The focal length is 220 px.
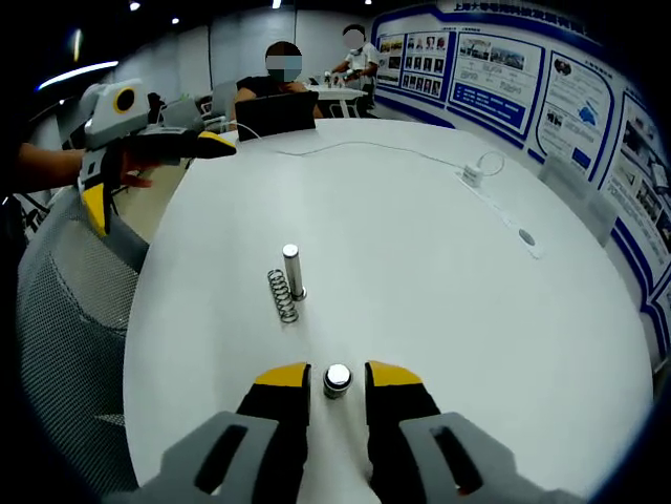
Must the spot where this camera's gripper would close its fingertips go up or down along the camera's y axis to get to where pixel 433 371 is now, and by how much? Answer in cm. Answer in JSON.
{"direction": "down", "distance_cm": 3.0}

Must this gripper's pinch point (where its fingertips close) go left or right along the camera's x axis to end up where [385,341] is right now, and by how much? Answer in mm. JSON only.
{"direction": "right", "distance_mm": 35}

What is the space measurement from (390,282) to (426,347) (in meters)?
0.073

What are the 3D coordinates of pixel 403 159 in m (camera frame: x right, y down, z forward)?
(0.141, -0.223, 0.437)

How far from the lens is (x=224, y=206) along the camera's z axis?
11.45 inches

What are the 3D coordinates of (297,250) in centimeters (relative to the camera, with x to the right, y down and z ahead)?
(-3.1, -0.7, 15.9)

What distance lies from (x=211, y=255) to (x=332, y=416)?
209 mm

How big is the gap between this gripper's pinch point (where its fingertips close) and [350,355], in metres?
0.043

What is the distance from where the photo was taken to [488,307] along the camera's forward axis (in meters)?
0.197

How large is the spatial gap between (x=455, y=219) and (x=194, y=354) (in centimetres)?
36.4

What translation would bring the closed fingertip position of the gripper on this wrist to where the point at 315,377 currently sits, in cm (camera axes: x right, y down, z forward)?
(-2.2, 2.8, 2.6)

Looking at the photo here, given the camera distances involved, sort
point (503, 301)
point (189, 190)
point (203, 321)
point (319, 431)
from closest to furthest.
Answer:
point (319, 431), point (203, 321), point (503, 301), point (189, 190)

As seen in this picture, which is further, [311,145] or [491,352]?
[311,145]

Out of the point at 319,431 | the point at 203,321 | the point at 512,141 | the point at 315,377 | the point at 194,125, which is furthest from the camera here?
the point at 194,125

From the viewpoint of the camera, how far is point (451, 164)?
0.456m

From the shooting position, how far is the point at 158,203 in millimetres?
1673

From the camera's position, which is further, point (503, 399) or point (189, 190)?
point (189, 190)

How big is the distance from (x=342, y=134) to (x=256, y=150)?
235 millimetres

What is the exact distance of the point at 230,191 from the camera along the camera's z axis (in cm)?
32.0

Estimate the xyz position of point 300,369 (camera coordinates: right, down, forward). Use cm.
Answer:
(-1.9, 5.2, 9.6)

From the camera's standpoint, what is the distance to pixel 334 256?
0.234m

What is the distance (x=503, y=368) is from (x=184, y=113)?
8.826 feet

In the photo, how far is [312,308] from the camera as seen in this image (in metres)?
0.193

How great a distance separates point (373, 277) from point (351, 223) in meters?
0.087

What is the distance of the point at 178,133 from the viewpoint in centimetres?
15.8

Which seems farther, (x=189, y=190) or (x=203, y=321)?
(x=189, y=190)

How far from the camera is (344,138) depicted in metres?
0.510
